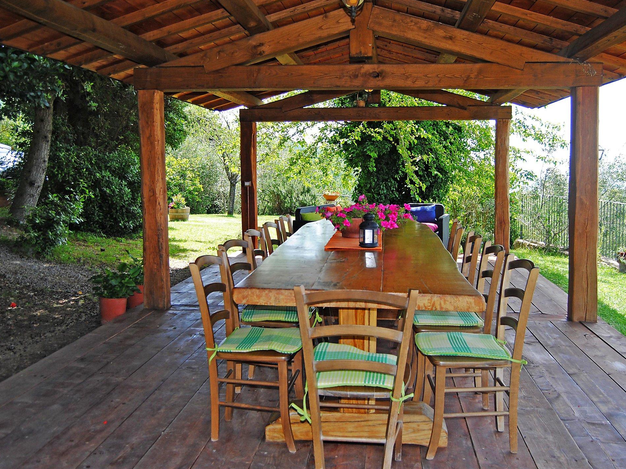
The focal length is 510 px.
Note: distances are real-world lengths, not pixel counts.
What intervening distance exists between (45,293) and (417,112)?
5.69 metres

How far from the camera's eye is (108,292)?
15.8ft

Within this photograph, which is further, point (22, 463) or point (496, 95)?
point (496, 95)

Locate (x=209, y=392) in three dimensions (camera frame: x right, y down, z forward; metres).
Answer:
(-0.60, 0.92, 3.00)

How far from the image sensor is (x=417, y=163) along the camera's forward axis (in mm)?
11096

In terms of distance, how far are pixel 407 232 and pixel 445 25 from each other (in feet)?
6.27

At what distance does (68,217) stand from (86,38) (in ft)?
16.9

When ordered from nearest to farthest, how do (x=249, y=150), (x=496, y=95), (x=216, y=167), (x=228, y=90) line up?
(x=228, y=90) < (x=496, y=95) < (x=249, y=150) < (x=216, y=167)

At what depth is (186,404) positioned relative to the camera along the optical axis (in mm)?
2930

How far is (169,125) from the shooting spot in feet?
37.3

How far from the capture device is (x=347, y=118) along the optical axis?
7956 millimetres

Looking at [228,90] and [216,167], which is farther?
[216,167]

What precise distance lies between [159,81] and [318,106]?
939cm

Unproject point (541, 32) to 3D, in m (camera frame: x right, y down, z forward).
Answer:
(2.17, -1.92, 4.82)

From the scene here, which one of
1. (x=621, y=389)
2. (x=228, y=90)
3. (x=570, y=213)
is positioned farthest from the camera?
(x=228, y=90)

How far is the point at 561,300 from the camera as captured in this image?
5.45 m

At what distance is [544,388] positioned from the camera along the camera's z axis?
3108 mm

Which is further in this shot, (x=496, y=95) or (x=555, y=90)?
(x=496, y=95)

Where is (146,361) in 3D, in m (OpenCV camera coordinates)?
(-1.16, 0.88, 3.61)

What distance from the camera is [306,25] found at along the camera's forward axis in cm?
461

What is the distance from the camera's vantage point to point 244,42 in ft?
15.4

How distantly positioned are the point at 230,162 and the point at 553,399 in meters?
13.7

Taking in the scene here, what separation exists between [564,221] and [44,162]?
381 inches
